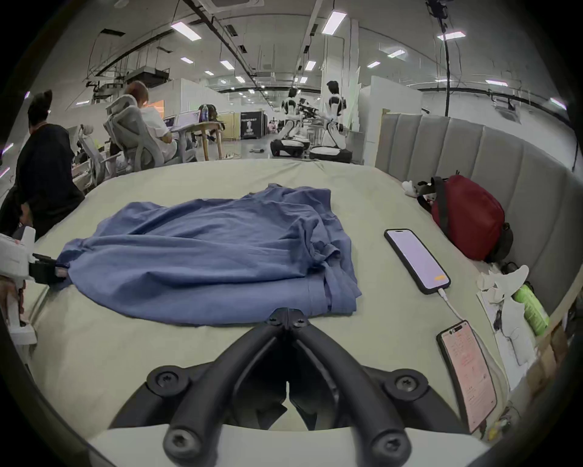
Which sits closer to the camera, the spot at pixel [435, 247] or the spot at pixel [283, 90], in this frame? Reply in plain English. Measured from the camera, the closer of the spot at pixel [435, 247] and the spot at pixel [283, 90] is the spot at pixel [435, 247].
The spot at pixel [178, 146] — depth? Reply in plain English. The spot at pixel [178, 146] is at a depth of 109.5 cm.
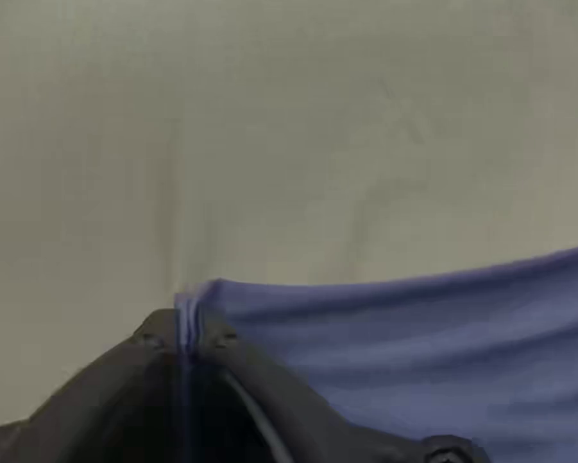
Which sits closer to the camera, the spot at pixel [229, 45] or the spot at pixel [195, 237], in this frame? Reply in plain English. Measured from the camera, the closer of the spot at pixel [229, 45] and the spot at pixel [195, 237] is the spot at pixel [195, 237].
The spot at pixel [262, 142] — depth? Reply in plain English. The spot at pixel [262, 142] is at a depth of 18.4 cm.
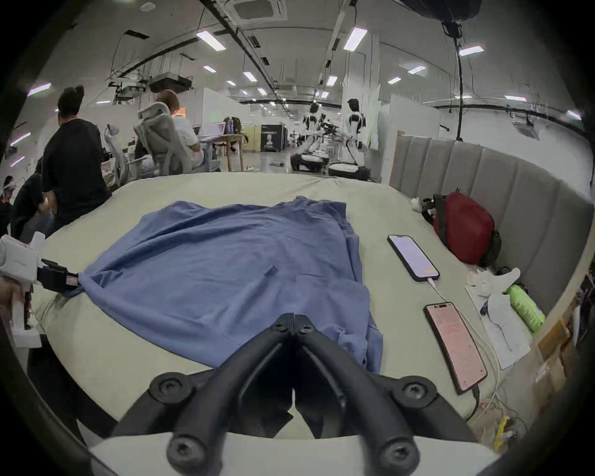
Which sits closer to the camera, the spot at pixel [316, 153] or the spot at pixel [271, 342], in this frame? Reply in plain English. Measured from the camera, the closer of the spot at pixel [316, 153] and the spot at pixel [271, 342] is the spot at pixel [271, 342].
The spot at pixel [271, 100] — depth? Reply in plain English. The spot at pixel [271, 100] is at a depth of 553.2 cm.
